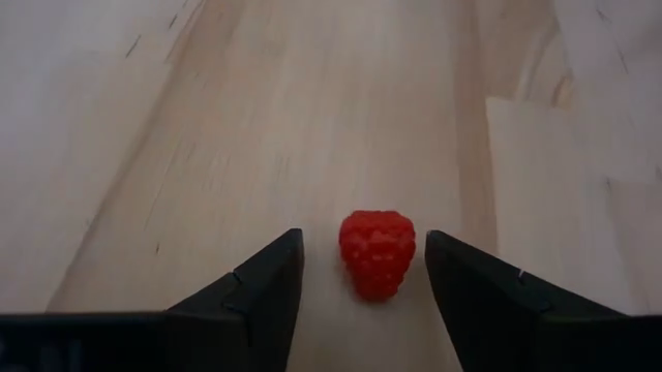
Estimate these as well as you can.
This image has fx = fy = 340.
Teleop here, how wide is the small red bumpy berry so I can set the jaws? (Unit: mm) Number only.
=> 22
